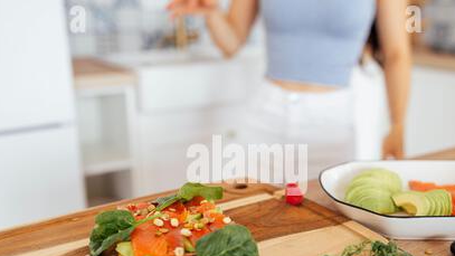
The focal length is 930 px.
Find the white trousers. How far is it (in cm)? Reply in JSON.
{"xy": [303, 123], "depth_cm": 310.5}
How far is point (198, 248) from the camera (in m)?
1.820
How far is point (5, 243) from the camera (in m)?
1.991
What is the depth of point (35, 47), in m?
3.396
